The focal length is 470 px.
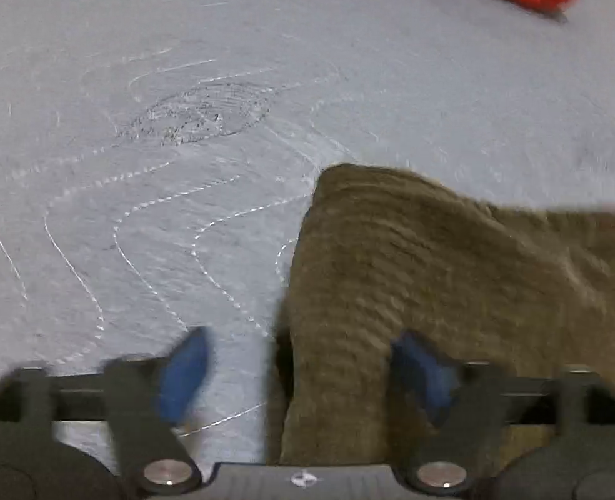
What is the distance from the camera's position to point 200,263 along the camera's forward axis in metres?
0.284

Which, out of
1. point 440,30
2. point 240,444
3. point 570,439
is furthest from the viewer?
point 440,30

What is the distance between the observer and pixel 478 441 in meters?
0.070

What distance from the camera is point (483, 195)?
35.1 cm

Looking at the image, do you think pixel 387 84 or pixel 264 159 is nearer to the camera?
pixel 264 159

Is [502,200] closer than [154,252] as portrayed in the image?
No

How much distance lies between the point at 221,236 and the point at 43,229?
125 mm

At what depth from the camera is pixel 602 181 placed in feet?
1.289

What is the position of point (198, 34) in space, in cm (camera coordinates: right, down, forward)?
(-11.3, -21.9, 42.9)

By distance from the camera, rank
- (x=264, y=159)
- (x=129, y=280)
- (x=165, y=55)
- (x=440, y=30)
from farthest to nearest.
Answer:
(x=440, y=30), (x=165, y=55), (x=264, y=159), (x=129, y=280)

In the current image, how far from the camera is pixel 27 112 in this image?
0.337 m

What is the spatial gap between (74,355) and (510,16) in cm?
69.6

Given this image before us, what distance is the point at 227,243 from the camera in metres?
0.296

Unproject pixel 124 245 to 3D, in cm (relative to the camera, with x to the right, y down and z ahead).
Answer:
(-11.8, -0.2, 28.3)

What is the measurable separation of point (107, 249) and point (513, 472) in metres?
0.274

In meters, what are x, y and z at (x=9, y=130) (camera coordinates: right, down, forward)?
(-0.253, -0.096, 0.323)

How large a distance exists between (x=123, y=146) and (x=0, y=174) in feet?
0.338

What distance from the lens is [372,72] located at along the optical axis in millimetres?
427

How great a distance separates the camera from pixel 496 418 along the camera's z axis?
0.253 feet

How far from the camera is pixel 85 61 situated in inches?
15.10

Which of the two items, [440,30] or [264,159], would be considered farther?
[440,30]

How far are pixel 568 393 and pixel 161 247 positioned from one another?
25.4 centimetres

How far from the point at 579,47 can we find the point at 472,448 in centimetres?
73.7
